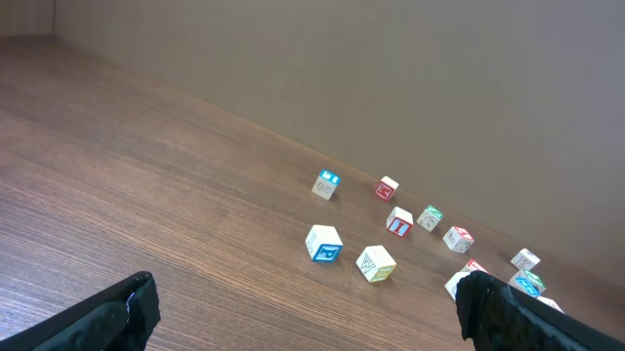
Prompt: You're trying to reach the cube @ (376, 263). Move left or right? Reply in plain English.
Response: To bring the tool in line with the cube @ (376, 263), nudge it right.

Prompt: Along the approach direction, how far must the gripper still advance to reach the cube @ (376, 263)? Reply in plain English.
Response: Along the tool axis, the cube @ (376, 263) sits beyond the tool tip by 21.3 cm.

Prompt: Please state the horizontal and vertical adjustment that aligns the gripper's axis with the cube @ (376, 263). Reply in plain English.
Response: The sideways and vertical offset from the gripper's axis to the cube @ (376, 263) is 7.2 cm right and 17.9 cm down.

